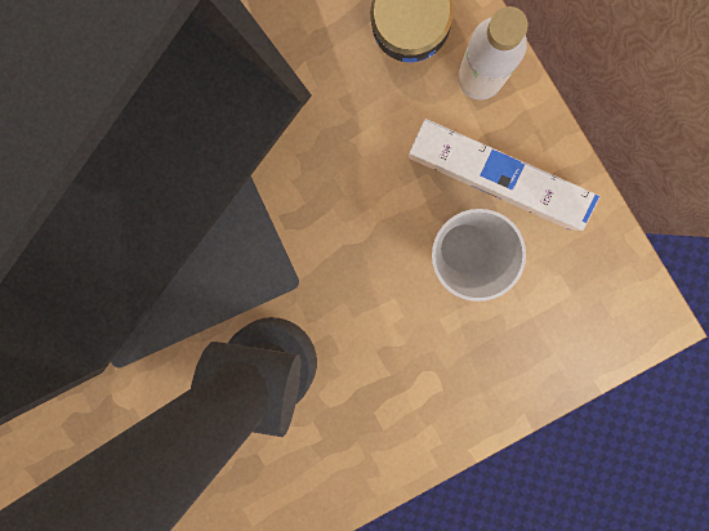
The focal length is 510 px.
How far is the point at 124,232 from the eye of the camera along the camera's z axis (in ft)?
1.910

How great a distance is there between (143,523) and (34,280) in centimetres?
46.8

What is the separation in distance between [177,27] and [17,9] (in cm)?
8.7

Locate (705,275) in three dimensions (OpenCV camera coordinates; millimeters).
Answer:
(884, 24, 1259)

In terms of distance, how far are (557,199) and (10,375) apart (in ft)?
1.854

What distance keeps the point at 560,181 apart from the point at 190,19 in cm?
43.0

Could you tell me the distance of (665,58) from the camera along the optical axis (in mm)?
670

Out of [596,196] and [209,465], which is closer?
[209,465]

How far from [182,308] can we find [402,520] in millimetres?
1082

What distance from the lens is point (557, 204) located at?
50.4cm

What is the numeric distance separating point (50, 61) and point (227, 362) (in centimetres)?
28.4

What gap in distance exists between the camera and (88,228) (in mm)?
586

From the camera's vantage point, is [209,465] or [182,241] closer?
[209,465]

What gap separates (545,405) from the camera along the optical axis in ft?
1.862

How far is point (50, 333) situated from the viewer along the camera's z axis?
23.24 inches

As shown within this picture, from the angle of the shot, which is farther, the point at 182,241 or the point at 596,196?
the point at 182,241

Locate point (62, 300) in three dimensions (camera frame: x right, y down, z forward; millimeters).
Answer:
(-341, 41, 597)

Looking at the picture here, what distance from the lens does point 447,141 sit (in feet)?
1.670

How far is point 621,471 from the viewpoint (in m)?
1.326

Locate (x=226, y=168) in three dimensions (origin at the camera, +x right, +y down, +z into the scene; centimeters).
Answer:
(-14.3, -10.9, 56.4)

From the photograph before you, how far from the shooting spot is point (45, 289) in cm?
59.8

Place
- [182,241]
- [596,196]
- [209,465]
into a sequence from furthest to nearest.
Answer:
[182,241], [596,196], [209,465]

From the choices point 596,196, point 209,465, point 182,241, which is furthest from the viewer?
point 182,241
